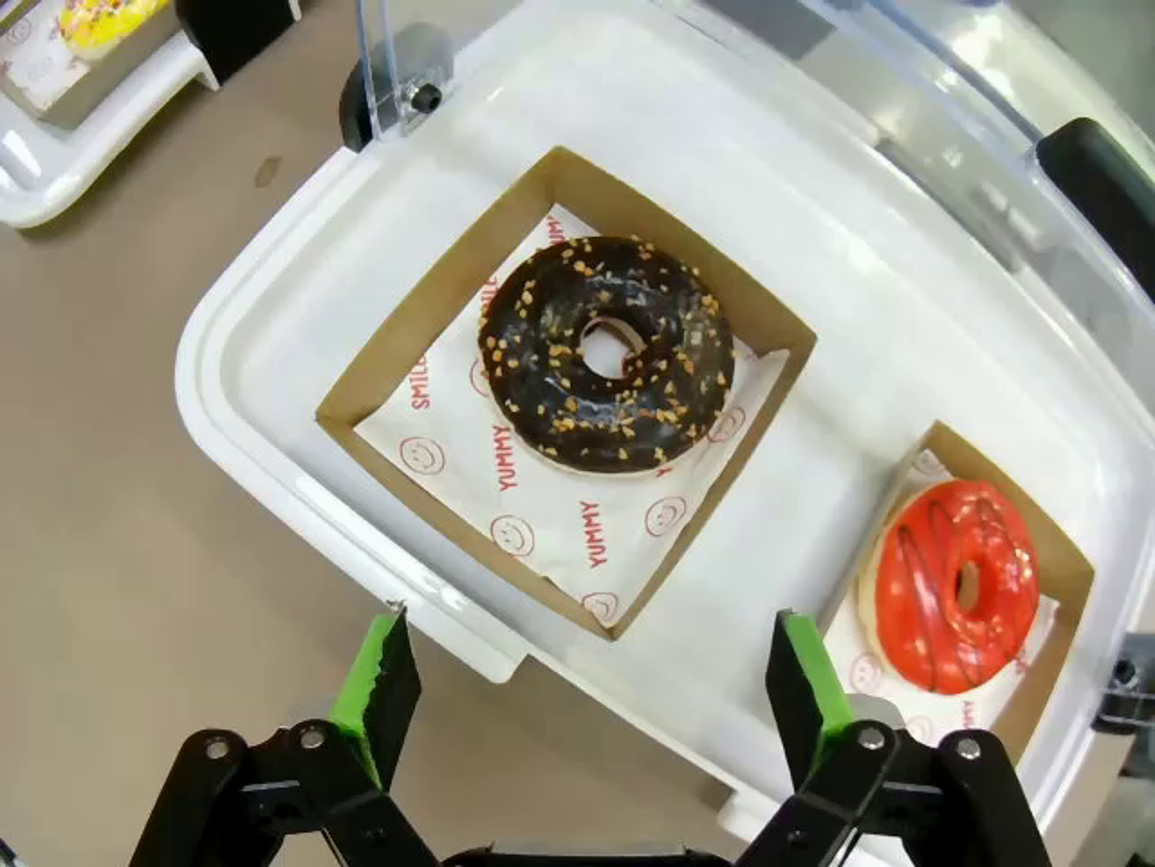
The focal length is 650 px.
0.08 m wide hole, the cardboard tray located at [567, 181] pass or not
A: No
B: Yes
A

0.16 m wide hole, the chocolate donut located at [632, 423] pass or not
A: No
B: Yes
B

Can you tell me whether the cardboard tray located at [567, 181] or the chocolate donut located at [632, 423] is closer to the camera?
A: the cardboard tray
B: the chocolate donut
B

